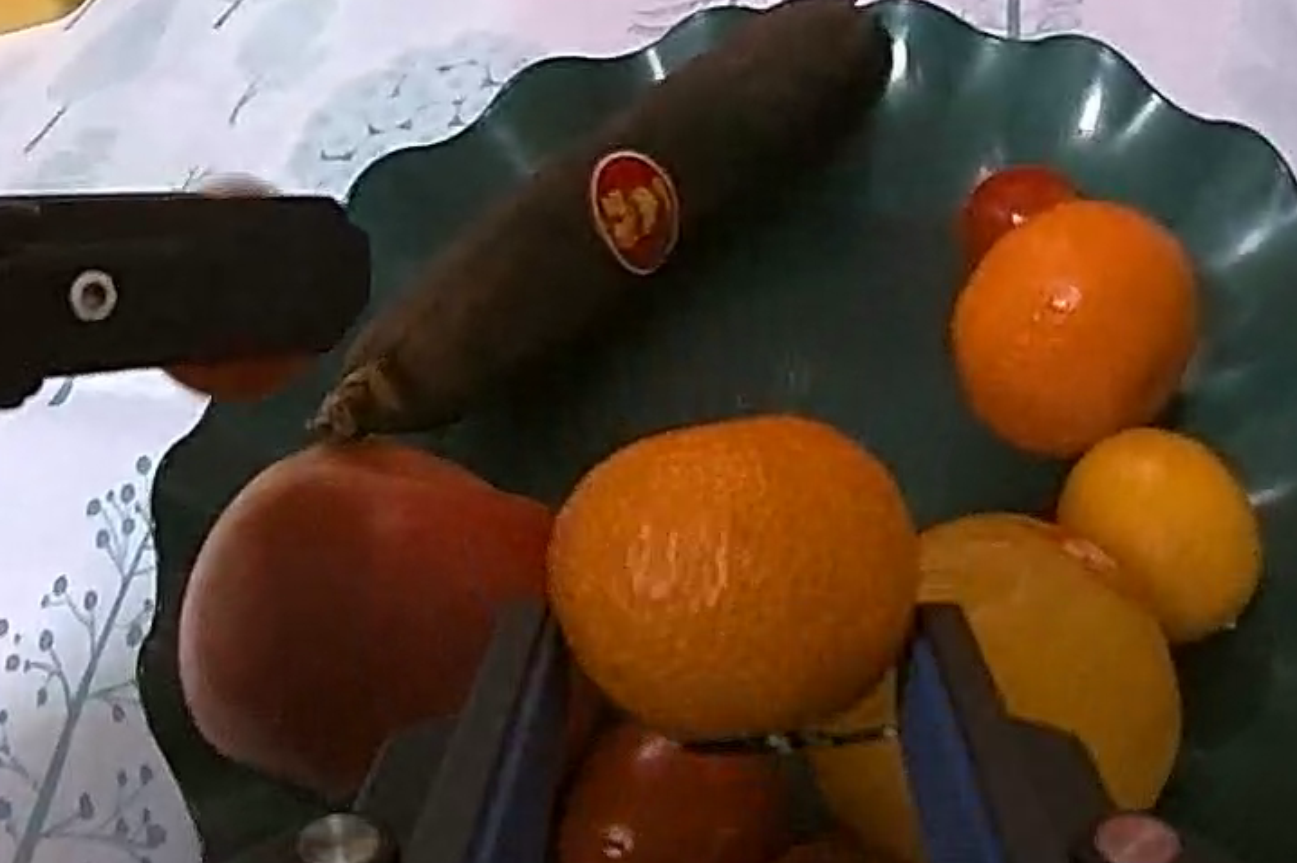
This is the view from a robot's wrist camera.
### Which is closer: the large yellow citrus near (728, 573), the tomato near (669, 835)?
the large yellow citrus

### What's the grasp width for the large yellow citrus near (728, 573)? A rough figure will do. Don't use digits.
four centimetres

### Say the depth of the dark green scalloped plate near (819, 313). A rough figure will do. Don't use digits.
twenty-three centimetres

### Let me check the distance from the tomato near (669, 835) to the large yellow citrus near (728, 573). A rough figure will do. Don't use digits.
six centimetres

